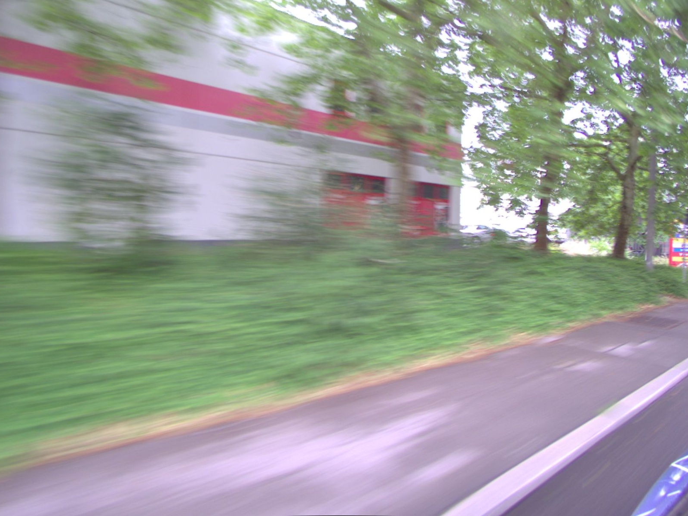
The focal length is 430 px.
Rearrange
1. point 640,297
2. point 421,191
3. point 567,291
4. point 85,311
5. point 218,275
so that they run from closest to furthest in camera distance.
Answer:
point 85,311, point 218,275, point 567,291, point 640,297, point 421,191

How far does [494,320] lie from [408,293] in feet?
5.66

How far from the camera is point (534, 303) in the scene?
788 cm

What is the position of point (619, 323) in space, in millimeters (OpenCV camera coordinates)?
(5263, 1207, 8186)

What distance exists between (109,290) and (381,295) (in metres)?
3.41

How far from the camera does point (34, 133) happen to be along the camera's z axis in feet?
33.2

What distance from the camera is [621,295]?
414 inches

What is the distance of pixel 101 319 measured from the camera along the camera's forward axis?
4005 mm

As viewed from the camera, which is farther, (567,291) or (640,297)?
(640,297)

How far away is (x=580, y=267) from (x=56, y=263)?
37.6 feet

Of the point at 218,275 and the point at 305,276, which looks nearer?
the point at 305,276

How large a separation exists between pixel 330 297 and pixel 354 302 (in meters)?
0.30

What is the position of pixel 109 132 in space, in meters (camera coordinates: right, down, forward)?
(-3.05, -1.58, 5.53)

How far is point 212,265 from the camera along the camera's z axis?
16.5 ft

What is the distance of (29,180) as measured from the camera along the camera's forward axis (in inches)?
401

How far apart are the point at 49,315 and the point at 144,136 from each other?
2467 millimetres

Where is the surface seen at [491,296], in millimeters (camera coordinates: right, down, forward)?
(2407, 615, 6986)

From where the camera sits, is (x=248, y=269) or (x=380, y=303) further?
(x=380, y=303)

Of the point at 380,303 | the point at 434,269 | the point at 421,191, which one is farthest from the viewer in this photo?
the point at 421,191

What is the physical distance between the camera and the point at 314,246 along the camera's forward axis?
19.5 feet

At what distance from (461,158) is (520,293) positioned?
2.66 meters

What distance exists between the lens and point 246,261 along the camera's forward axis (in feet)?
19.0

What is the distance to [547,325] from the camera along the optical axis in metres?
7.45
